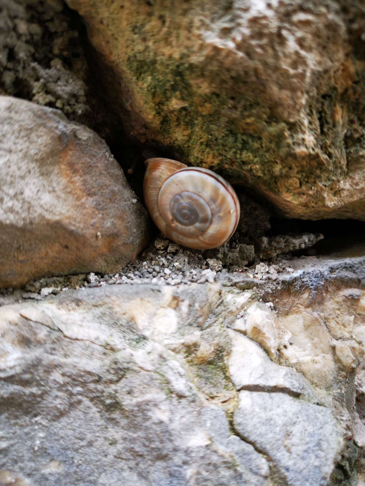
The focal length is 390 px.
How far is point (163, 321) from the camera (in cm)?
7.4
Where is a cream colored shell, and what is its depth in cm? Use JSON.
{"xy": [189, 204], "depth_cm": 7.8}
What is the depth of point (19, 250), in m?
0.071
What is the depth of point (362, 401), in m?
0.078
